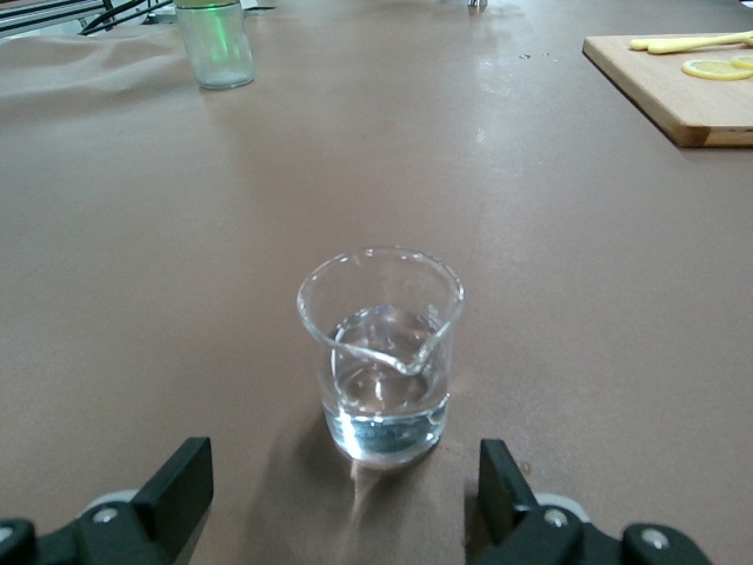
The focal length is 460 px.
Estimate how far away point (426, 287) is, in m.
0.23
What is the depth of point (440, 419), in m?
0.17
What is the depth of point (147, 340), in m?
0.21
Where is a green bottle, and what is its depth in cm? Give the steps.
Location: (215, 41)
Opposite edges: (186, 48), (246, 35)
Span in the image = √((246 - 186)² + (48 - 35)²) = 61 px
Physical span ≈ 6.9 cm
Distance = focal length · physical span / span in the image = 460 · 6.9 / 61 = 52.0 cm
